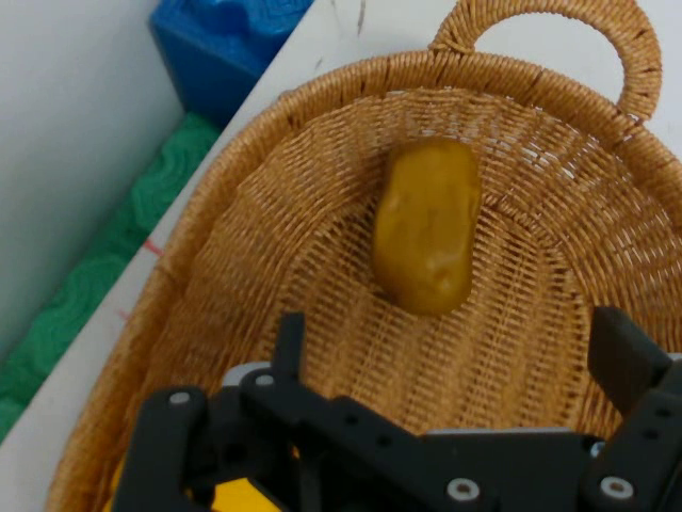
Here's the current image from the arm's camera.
**Report the depth value at pixel <59, 70>. Use centimetres. Leave out the unit.**
46.9

**depth of the brown potato
Use centimetres. Leave out the unit.**
31.6

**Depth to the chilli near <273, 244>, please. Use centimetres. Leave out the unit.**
Not visible.

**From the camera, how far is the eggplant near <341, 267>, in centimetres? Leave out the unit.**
Not found.

**Pixel <613, 356> is less than 40 cm from camera, true? True or false?**
True.

